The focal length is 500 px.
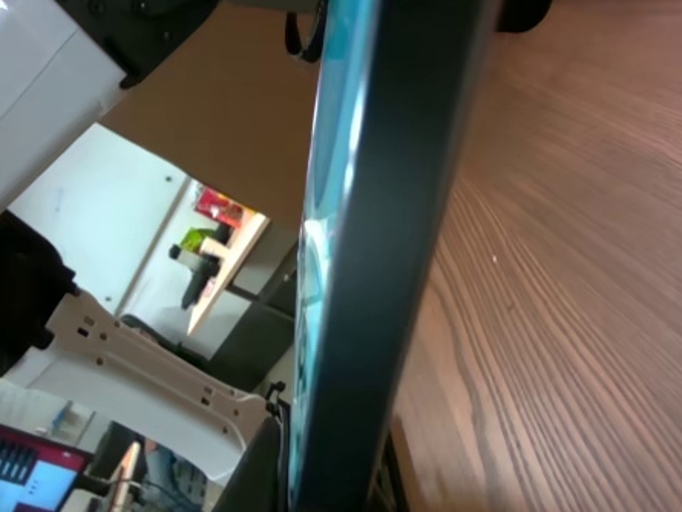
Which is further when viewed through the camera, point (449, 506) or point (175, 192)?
point (175, 192)

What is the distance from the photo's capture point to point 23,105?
0.215 meters

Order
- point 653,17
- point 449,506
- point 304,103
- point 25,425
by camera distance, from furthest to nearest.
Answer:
point 25,425
point 304,103
point 653,17
point 449,506

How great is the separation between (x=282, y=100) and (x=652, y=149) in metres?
0.530

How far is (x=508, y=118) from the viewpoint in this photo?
2.017ft

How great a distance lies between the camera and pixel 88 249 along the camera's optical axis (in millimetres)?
2395

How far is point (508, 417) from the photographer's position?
1.353ft

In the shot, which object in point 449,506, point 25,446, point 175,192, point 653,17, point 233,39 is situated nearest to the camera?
point 449,506

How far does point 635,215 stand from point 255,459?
409 millimetres

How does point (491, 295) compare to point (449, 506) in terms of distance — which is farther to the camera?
point (491, 295)

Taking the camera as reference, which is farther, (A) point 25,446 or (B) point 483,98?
(A) point 25,446

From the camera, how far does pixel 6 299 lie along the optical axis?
28.7 centimetres

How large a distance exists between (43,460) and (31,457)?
3.2 cm

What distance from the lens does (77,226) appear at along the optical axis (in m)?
2.338

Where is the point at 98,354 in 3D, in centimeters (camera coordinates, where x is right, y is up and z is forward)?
(-16.4, -6.7, 32.4)

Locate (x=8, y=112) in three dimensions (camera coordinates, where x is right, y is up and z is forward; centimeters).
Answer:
(-15.2, 6.6, 21.6)

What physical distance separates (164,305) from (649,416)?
254.2 centimetres

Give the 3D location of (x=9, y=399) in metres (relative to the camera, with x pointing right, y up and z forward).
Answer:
(-1.854, -0.804, 2.632)

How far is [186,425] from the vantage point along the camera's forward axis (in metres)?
0.358

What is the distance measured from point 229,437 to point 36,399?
9.573ft

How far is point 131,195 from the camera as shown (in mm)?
2327

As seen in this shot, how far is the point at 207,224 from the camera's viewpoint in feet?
7.948

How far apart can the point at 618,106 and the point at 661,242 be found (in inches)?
6.31
